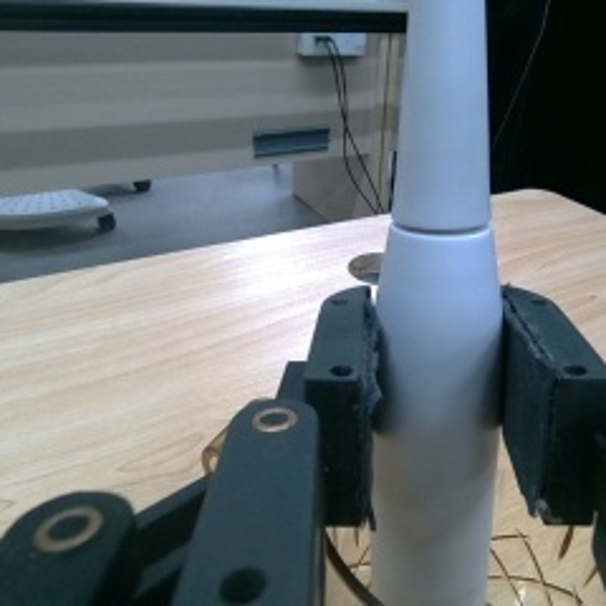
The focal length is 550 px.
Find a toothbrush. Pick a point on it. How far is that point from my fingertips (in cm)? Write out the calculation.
Where the fingertips would meet: pixel (423, 339), depth ≈ 11.4 cm
Toothbrush: pixel (445, 253), depth ≈ 9.0 cm
Forward = object depth - fingertip depth = 9.0 - 11.4 = -2.4 cm
Right of the fingertips ≈ 0.2 cm
Down from the fingertips ≈ -1.6 cm
Straight-line distance = √(forward² + right² + down²) = √((-2.4)² + 0.2² + (-1.6)²) = 2.9 cm
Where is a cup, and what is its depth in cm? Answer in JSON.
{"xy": [438, 385], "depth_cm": 9.3}
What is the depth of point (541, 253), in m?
0.430
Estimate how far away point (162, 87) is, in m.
1.163
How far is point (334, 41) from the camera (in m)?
1.288
